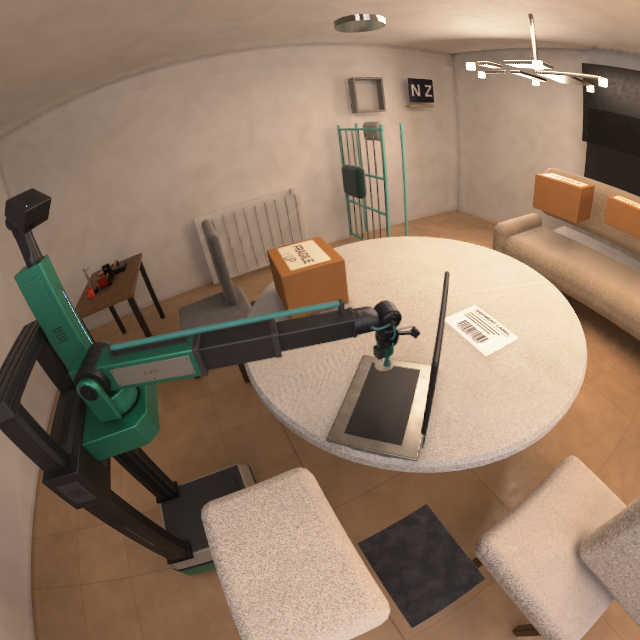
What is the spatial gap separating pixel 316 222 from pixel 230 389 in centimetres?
256.2

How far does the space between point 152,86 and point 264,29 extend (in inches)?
51.06

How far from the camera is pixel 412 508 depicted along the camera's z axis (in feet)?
4.652

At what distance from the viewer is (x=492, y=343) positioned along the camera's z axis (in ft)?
4.016

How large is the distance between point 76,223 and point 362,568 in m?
3.872

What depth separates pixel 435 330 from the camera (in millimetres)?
1355

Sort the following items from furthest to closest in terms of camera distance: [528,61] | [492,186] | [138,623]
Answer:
[492,186] → [528,61] → [138,623]

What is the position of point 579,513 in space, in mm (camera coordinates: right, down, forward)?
(954, 711, 756)

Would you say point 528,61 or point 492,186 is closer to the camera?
point 528,61

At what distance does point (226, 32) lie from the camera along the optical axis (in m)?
1.901

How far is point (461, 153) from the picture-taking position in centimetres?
429.1

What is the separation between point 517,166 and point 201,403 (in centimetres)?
465.5

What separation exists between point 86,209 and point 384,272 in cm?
318.3

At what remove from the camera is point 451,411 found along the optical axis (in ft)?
3.291

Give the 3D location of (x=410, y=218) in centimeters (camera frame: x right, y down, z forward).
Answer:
(138.5, -155.3, 463.4)

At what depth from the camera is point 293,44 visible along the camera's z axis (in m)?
2.714

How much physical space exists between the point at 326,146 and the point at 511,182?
8.602 ft

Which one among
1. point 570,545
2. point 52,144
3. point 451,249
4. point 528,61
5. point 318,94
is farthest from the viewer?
point 318,94

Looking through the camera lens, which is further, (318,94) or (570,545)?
(318,94)

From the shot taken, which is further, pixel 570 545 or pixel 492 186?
pixel 492 186

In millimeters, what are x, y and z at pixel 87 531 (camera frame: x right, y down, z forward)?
(-1478, 1344, 1353)

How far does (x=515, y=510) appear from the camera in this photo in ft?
2.866

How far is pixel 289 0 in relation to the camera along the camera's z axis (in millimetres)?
1461
